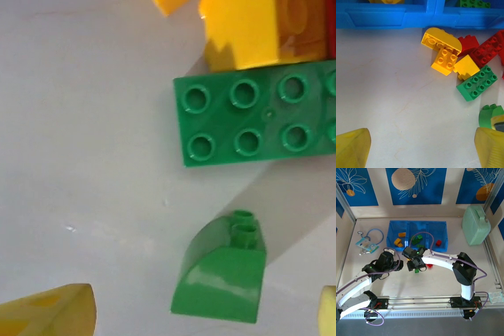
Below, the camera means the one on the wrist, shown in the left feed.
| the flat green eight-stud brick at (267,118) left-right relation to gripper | right |
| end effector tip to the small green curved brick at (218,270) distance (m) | 0.03 |
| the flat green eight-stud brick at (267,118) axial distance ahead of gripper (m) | 0.04 |
